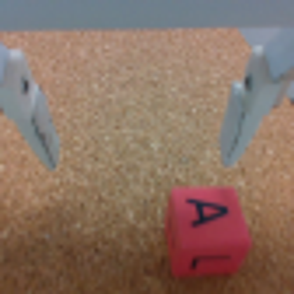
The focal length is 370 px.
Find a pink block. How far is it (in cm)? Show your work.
Position in the image: (208, 232)
Endpoints: (208, 190), (208, 271)
Size in pixels = 271 - 190 = 81 px
Physical size ≈ 4.2 cm
Depth = focal length × physical size / size in pixels = 370 × 4.2 / 81 = 19.2 cm
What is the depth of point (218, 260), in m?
0.193
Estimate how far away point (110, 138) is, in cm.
26.8
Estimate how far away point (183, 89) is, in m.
0.316
